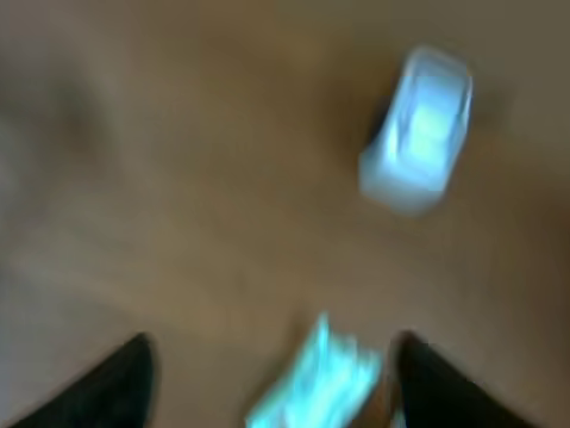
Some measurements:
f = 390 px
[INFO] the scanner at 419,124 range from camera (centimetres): 43.4
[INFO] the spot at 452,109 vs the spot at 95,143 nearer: spot at 95,143
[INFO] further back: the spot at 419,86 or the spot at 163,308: spot at 419,86
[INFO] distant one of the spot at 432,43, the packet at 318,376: spot at 432,43
